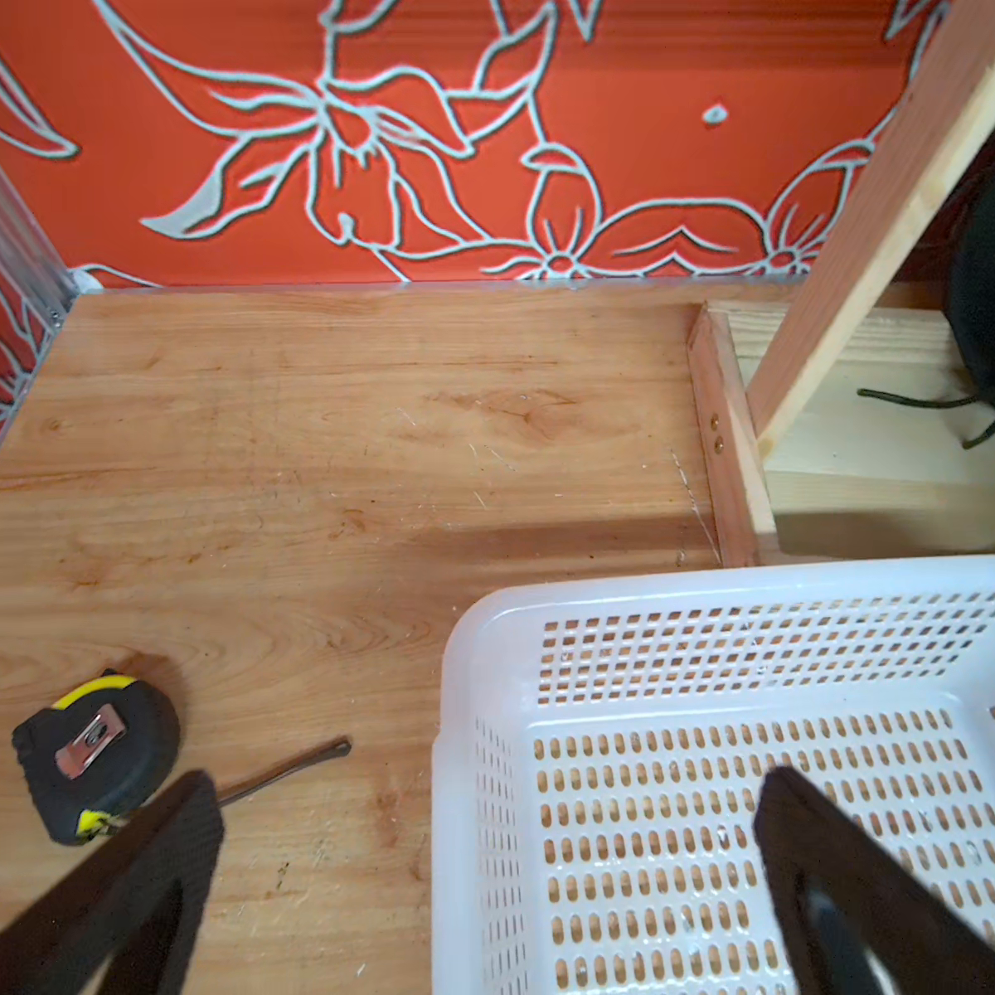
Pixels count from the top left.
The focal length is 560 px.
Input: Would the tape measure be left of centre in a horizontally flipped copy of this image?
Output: No
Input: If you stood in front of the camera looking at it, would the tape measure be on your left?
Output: No
